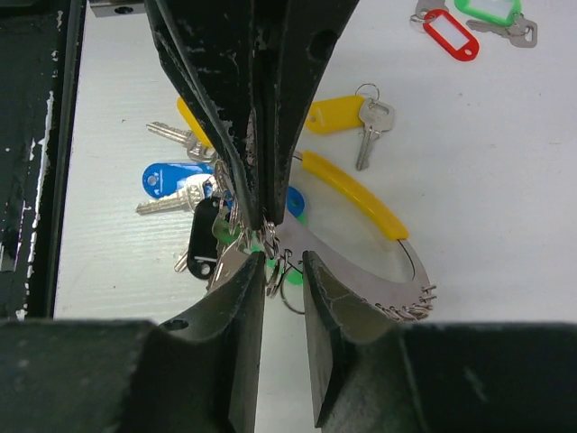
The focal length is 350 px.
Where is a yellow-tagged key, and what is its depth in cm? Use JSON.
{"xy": [335, 115], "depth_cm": 23.6}
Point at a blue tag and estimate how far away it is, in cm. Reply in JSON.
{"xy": [163, 179], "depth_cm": 22.0}
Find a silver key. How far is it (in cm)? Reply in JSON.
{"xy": [521, 33], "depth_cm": 26.2}
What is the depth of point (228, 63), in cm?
8.4
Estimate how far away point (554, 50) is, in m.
0.26
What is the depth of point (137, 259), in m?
0.21
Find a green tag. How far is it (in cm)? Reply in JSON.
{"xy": [499, 13], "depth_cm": 26.3}
